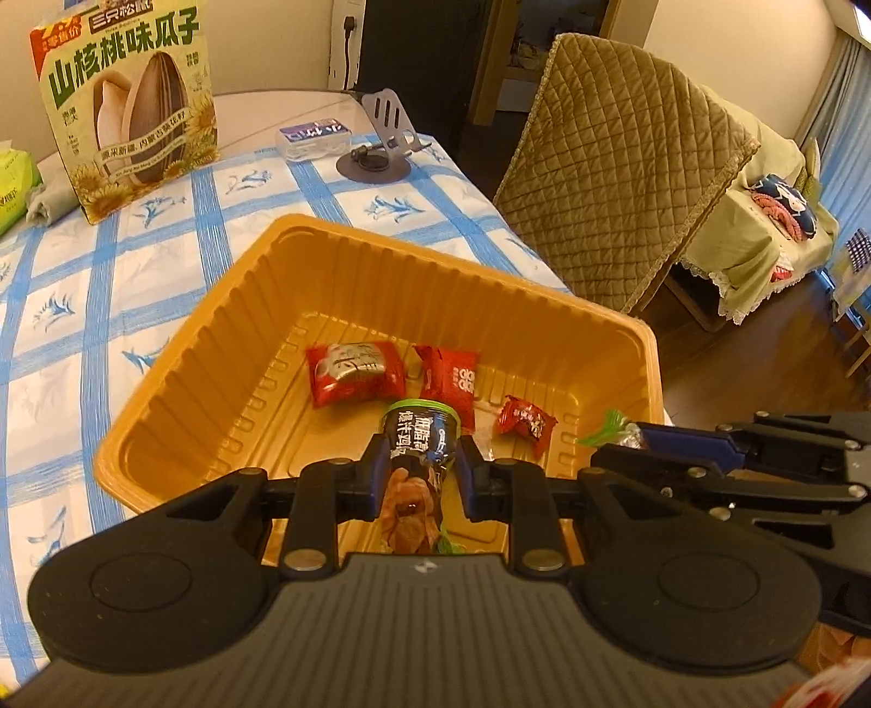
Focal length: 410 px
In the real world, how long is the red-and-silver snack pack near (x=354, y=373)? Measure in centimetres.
5.8 cm
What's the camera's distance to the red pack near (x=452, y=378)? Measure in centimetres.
24.6 cm
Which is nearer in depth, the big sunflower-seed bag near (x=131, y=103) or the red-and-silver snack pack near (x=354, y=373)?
The red-and-silver snack pack
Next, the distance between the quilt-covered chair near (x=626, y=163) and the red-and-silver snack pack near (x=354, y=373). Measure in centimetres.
63.8 cm
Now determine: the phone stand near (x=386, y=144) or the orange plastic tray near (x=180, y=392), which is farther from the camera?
The phone stand
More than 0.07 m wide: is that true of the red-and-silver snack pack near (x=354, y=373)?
No
